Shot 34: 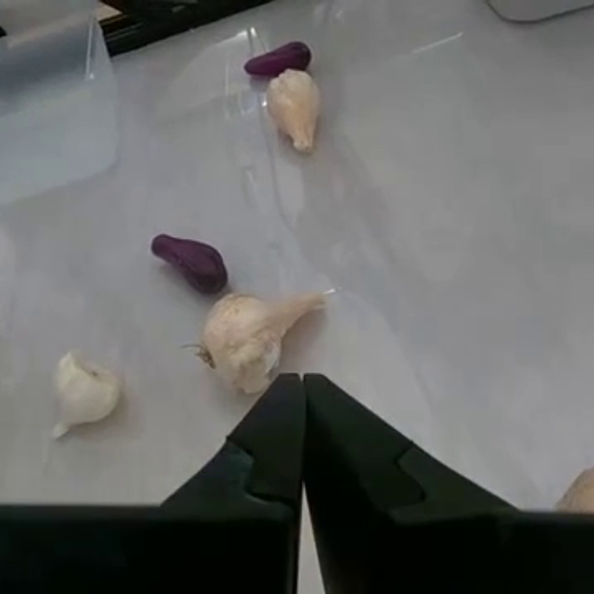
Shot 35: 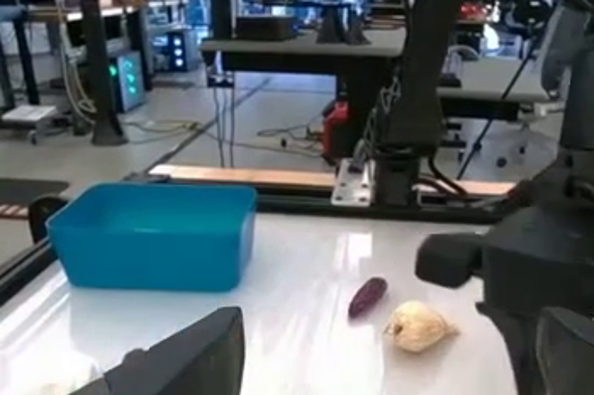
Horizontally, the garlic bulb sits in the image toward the right.
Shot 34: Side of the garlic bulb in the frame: left.
